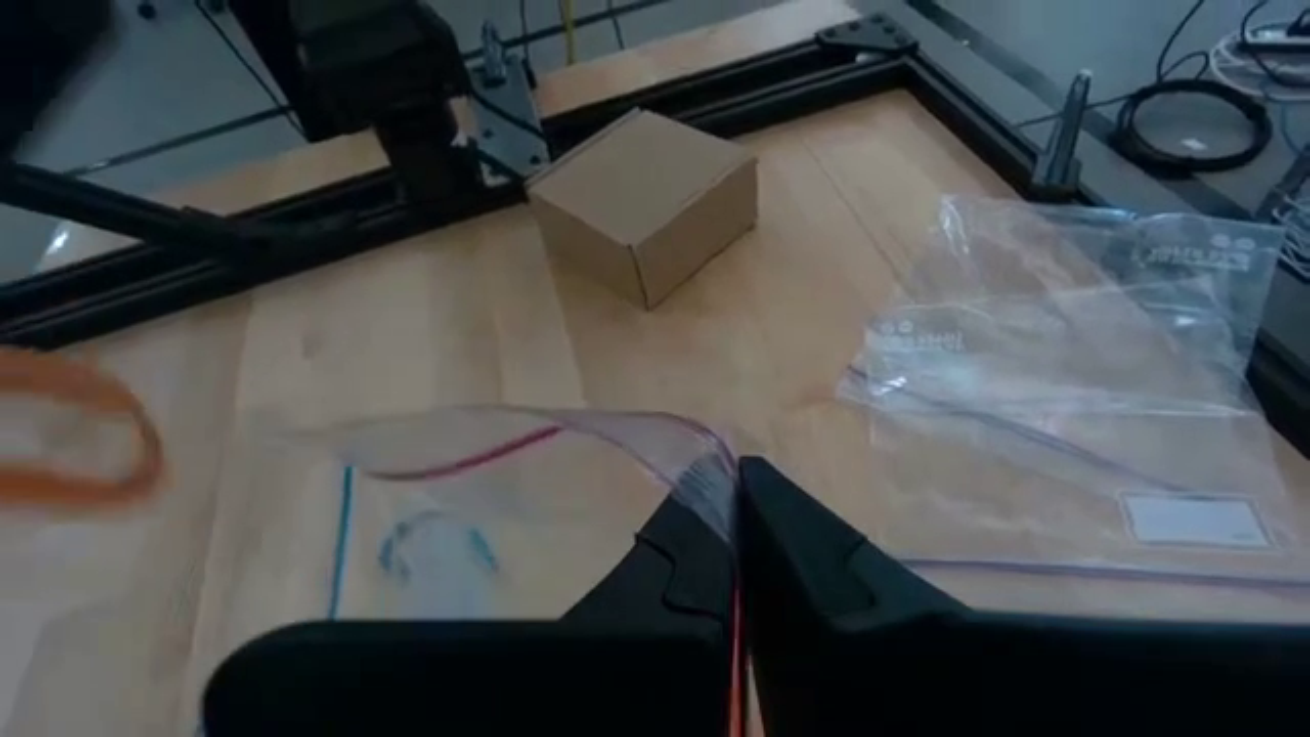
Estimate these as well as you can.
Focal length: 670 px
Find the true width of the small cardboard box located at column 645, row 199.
approx. 0.124 metres
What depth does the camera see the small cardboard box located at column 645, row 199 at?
approx. 0.396 metres
